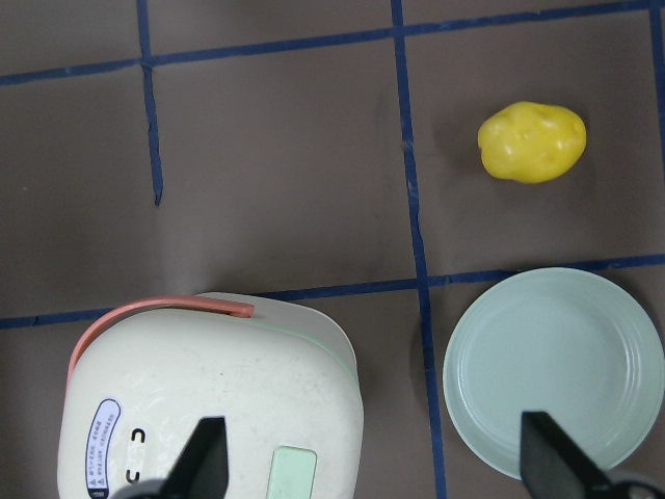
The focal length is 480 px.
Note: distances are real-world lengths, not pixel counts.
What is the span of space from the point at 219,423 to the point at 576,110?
0.442 m

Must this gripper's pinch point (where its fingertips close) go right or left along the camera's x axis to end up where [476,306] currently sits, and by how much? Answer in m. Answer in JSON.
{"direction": "right", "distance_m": 0.117}

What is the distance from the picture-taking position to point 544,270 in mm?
438

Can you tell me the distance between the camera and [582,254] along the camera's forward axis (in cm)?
45.6

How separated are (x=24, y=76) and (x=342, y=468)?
47.2 centimetres

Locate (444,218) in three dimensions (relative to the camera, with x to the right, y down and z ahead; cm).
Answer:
(10.1, -2.6, 46.0)

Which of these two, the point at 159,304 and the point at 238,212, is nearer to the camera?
the point at 159,304

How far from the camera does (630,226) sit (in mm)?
454

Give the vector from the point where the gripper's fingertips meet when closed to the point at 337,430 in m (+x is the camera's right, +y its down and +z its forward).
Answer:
(-0.012, 0.051, 0.130)

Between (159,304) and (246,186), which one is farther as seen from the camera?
(246,186)

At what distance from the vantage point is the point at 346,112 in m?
0.461

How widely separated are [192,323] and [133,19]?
334 millimetres

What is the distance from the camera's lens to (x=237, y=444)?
28.6 centimetres

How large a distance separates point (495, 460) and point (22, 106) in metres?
0.571

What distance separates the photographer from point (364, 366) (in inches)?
18.40

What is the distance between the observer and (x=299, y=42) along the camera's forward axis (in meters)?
0.461

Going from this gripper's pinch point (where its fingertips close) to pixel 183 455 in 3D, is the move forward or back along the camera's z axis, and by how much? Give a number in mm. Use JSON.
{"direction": "back", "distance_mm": 38}

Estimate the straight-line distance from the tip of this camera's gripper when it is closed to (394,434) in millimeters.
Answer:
335

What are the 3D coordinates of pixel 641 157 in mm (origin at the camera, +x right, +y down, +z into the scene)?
(285, -84, 451)

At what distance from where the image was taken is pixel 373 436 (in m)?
0.469

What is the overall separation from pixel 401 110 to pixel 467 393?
0.902 feet

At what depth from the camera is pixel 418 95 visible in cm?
45.7

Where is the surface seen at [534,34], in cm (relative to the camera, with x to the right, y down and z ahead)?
(18.4, -19.9, 45.1)

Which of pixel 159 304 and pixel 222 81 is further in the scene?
pixel 222 81

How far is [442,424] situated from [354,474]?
0.191 metres
